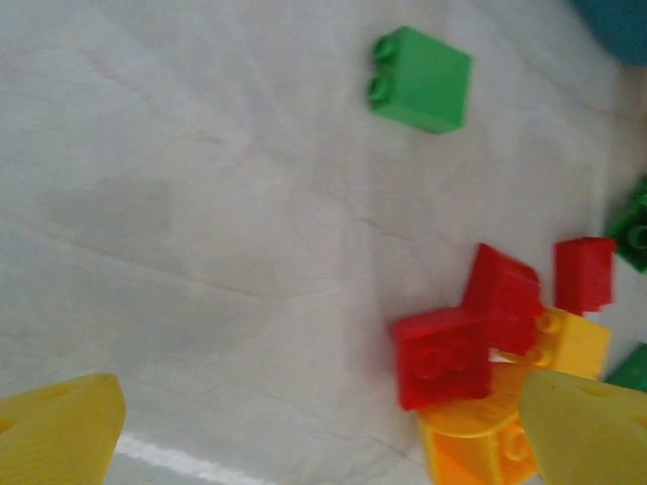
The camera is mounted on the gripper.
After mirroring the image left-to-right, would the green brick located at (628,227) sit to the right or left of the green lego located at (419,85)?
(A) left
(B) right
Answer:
(A)
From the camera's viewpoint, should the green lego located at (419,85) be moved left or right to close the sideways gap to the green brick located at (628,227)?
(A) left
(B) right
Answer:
(B)
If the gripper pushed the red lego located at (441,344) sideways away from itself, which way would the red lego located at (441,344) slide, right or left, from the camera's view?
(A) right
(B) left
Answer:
(A)
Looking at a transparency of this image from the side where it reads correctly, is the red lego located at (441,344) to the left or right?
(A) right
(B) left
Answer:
(A)
